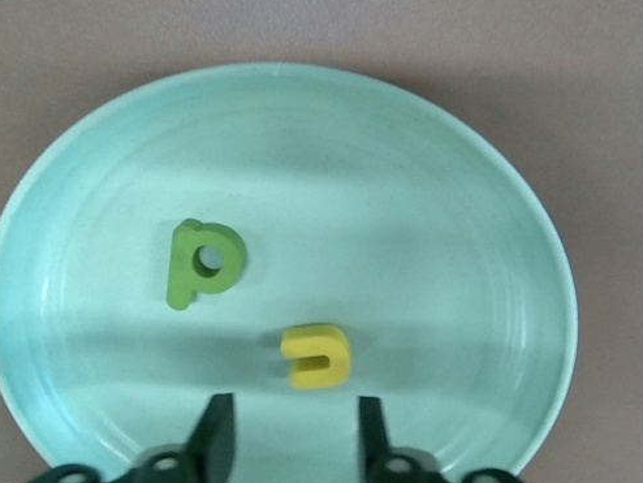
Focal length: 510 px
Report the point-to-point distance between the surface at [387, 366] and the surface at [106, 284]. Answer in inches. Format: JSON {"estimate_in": 4.2}
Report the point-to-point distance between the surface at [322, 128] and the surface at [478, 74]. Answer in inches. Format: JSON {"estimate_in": 2.1}
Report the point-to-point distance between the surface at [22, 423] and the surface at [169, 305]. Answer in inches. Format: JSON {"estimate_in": 2.7}
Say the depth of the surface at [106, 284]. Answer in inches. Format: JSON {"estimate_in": 7.1}
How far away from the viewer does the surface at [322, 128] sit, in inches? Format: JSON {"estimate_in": 6.1}
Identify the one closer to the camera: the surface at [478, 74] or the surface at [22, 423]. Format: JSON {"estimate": "surface at [478, 74]"}
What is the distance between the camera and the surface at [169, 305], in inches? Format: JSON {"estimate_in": 7.1}
